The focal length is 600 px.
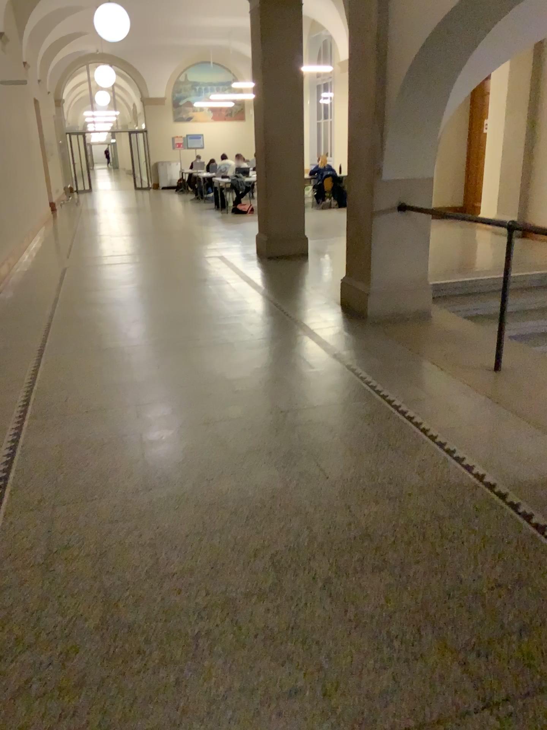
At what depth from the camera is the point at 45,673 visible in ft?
5.78

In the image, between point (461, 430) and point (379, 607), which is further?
point (461, 430)

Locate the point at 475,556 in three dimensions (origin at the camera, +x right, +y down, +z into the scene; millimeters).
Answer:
(740, 723, 2193)

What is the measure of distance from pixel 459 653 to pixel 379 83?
161 inches

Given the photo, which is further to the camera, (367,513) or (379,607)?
(367,513)

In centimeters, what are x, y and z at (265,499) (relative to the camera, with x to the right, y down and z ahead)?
(-3, 61, 260)

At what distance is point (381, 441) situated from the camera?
3053mm

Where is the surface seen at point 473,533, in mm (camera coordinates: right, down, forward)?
(772, 678, 2322)

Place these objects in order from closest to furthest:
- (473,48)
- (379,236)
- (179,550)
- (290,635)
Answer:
(290,635), (179,550), (473,48), (379,236)

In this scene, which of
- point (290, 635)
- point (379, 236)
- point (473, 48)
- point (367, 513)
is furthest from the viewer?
point (379, 236)

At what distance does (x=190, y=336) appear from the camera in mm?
4754

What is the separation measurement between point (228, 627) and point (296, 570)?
0.34m

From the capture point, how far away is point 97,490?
2.71 m

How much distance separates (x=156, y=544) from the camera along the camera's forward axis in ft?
7.63

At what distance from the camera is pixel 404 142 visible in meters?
4.73

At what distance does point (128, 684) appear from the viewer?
1714 millimetres

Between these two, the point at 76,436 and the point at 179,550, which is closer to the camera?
the point at 179,550

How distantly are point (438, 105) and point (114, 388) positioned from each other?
3.12 meters

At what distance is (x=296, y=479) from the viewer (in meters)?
2.75

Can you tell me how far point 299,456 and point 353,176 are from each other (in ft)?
9.26

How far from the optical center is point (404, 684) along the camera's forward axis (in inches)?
66.5

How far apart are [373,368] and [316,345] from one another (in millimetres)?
611

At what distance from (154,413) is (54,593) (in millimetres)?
1464
